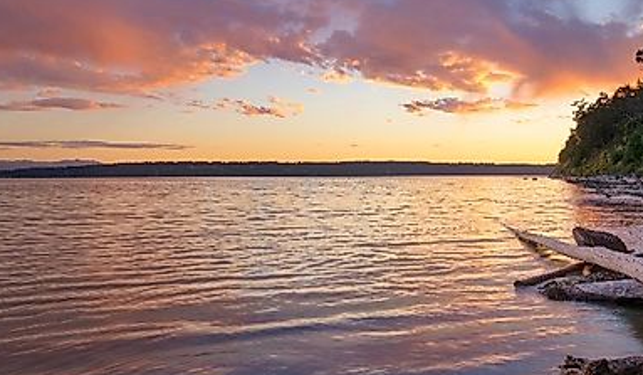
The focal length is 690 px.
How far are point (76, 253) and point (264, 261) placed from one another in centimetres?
536

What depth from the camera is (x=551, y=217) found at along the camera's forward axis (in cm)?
2772

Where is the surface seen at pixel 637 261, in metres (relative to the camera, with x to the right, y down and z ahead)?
(5.10, 1.19, 10.75)

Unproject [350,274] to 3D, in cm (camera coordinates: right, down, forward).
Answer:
(61, 170, 1384)

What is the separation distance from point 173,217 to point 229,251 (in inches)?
592

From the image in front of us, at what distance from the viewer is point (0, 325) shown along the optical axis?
32.8 ft

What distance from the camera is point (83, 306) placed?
11.2 meters

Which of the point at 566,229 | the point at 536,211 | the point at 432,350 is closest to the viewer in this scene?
the point at 432,350

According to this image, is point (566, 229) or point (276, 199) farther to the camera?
point (276, 199)

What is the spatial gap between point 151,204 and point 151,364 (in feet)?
131

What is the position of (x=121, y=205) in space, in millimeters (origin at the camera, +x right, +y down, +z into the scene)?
(-12039, 1009, 44101)

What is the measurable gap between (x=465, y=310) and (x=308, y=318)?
2.33 metres

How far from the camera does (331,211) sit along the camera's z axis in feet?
118

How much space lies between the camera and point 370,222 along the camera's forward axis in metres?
27.9

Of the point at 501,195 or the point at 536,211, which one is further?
the point at 501,195

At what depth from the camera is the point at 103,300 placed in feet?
38.5

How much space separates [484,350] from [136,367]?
12.6 feet

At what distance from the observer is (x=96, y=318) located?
1031cm

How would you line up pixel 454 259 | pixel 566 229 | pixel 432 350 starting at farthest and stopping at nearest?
1. pixel 566 229
2. pixel 454 259
3. pixel 432 350

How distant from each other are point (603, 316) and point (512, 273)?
4.11 meters

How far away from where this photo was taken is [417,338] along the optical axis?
8.62 m

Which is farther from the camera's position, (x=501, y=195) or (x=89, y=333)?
(x=501, y=195)

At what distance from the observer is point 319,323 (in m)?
9.65
